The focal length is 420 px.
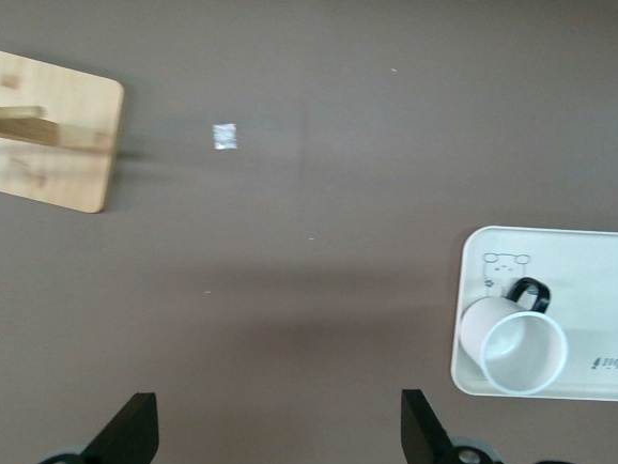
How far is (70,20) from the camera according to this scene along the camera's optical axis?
490 millimetres

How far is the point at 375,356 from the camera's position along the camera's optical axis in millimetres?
532

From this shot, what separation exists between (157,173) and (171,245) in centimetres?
8.9

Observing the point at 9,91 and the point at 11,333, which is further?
the point at 11,333

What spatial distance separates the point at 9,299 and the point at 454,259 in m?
0.568

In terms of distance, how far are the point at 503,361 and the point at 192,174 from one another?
446 millimetres

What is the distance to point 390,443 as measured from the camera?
542mm

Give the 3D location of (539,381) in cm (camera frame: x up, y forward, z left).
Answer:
(-16.7, 45.6, -25.8)

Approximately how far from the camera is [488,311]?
1.588ft

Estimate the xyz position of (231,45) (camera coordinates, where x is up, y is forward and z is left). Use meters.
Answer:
(0.221, 0.496, 0.092)

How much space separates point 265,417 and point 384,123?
0.405 m

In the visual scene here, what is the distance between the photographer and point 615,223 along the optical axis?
0.522 meters

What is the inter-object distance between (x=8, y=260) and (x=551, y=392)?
720 mm

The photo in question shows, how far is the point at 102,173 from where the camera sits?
498mm

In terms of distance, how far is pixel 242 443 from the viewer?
539 millimetres

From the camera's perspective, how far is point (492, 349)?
0.519 m

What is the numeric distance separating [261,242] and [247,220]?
0.103ft

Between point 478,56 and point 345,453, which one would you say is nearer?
point 478,56

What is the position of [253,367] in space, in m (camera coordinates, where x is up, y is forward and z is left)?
(-0.175, 0.531, 0.071)

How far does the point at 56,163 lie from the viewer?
49.6 cm
